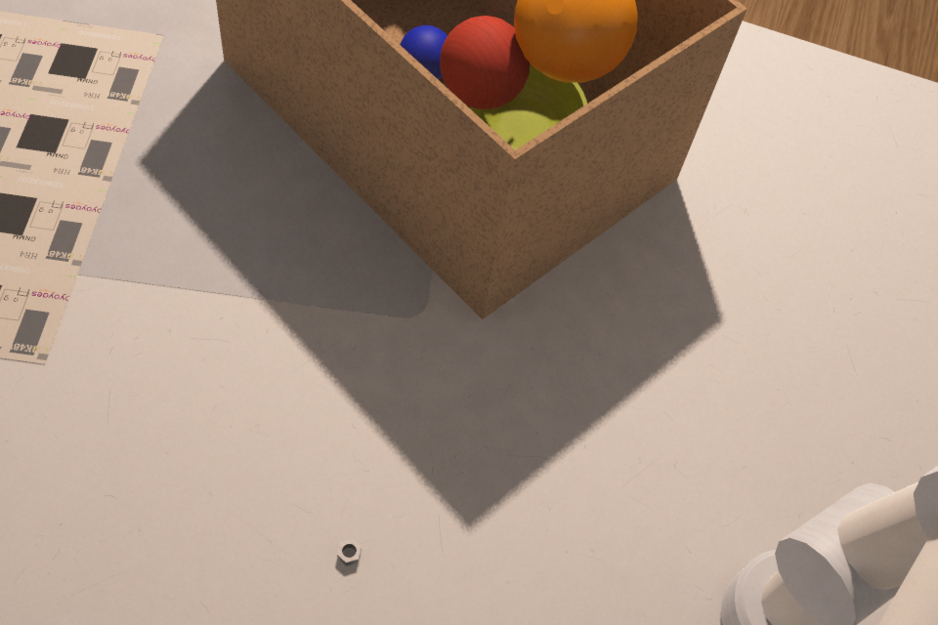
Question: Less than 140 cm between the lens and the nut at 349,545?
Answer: Yes.

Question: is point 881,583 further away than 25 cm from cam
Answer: Yes.

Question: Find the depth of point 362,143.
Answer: Around 73.2 cm.

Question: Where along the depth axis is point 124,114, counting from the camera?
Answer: Around 80.3 cm.

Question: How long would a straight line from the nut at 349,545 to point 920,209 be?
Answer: Around 50.5 cm.

